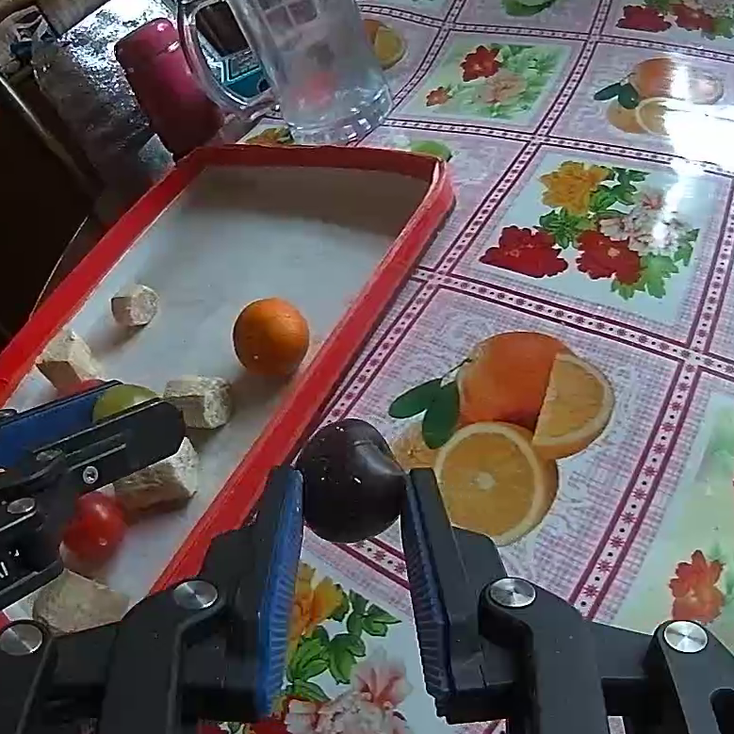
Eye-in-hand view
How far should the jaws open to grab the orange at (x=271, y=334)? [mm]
~33 millimeters.
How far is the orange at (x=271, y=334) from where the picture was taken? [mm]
~243 millimeters.
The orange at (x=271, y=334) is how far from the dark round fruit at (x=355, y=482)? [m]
~0.128 meters.
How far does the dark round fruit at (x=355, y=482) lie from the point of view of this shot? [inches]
~4.8 inches.
